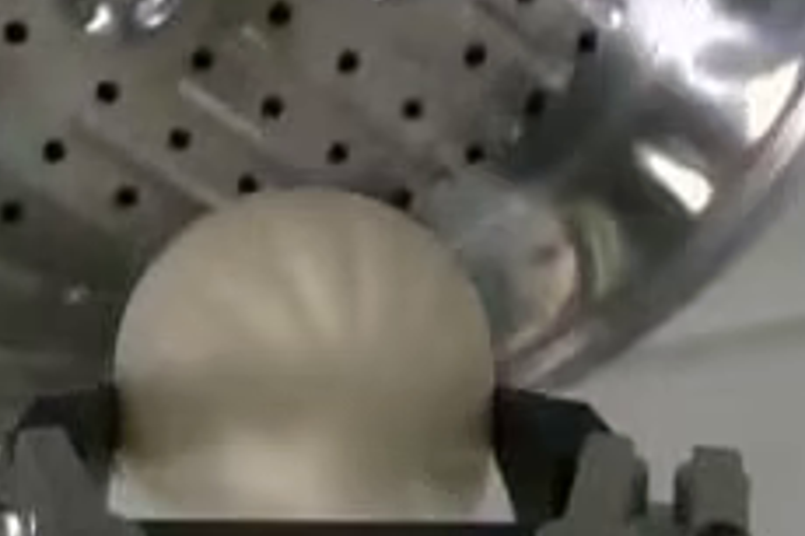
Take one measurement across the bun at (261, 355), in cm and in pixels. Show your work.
Real size ≈ 7.7 cm
Edges: (113, 355), (495, 355)
Apparent size = 495 − 113 = 382 px
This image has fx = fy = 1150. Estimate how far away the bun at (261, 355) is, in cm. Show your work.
Distance from the camera = focal length × real size ÷ apparent size = 1150 × 7.7 ÷ 382 = 23.2 cm
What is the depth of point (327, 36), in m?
0.324
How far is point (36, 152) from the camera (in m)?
0.324
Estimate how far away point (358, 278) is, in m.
0.226
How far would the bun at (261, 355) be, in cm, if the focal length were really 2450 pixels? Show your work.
Distance from the camera = focal length × real size ÷ apparent size = 2450 × 7.7 ÷ 382 = 49.4 cm
